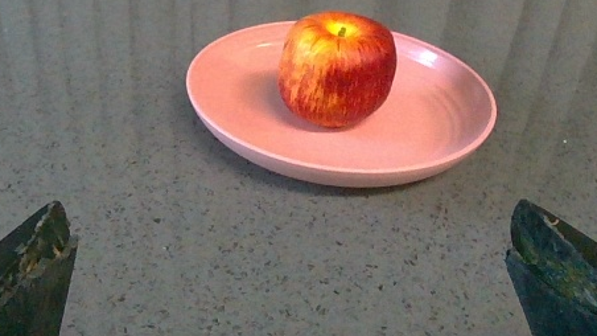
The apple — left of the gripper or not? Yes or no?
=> No.
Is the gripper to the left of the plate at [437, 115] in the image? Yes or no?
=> Yes.
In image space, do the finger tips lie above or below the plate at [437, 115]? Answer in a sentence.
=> The finger tips appear below the plate at [437, 115] in the image.
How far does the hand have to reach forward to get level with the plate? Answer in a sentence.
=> Along where the gripper points, the separation between its tips and the plate is 8.4 in.
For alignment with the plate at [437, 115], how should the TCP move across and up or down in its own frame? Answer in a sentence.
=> The in-plane displacement from the gripper axis to the plate at [437, 115] amounts to 4.9 in to the right and 4.4 in down.
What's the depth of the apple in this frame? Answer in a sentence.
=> The apple has a depth from the camera of 11.6 in.
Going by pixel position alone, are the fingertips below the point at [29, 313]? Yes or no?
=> No.
